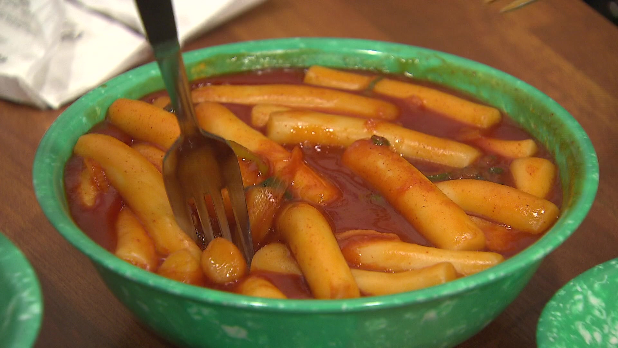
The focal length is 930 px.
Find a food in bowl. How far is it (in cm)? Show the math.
Position in the image: (324, 184)
Edges: (65, 177), (558, 188)
Apparent size = sqrt((558 - 65)**2 + (188 - 177)**2) = 493 px
Actual size ~ 17.5 cm
Distance from the camera = focal length * actual size / apparent size = 930 * 17.5 / 493 = 33.0 cm
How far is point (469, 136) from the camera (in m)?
0.37
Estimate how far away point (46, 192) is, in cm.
29.7
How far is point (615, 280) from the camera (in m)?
0.30
